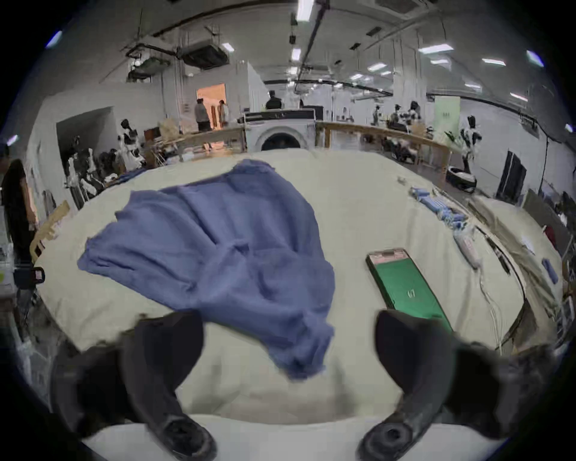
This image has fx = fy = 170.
- the surface at [348, 246] or the surface at [429, 302] in front: the surface at [429, 302]
- distant one of the surface at [418, 278], the surface at [205, 111]: the surface at [205, 111]
- distance from camera to the surface at [386, 143]: 4028mm
- distance camera to the surface at [349, 212]: 353mm
- true distance the surface at [418, 278] to the surface at [205, 111]: 5704mm
